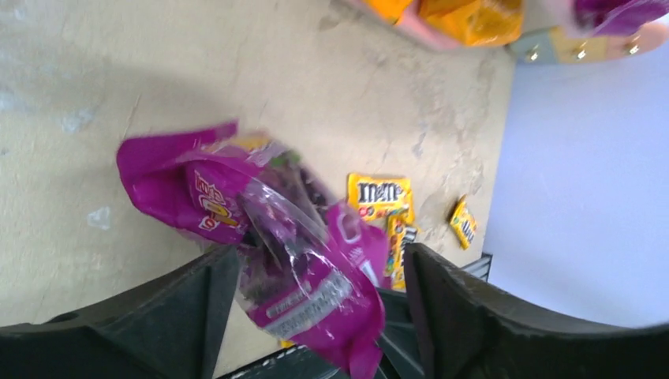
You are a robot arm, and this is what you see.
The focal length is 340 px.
A puck slides from the magenta bag at (222,183) horizontally toward the left border of the image. Will it go over the image's central vertical line?
A. no
B. yes
A. no
To get closer to the packet at (379,195), which way should the gripper slide sideways in the camera's view, left or right?
A. left
B. right
B. right
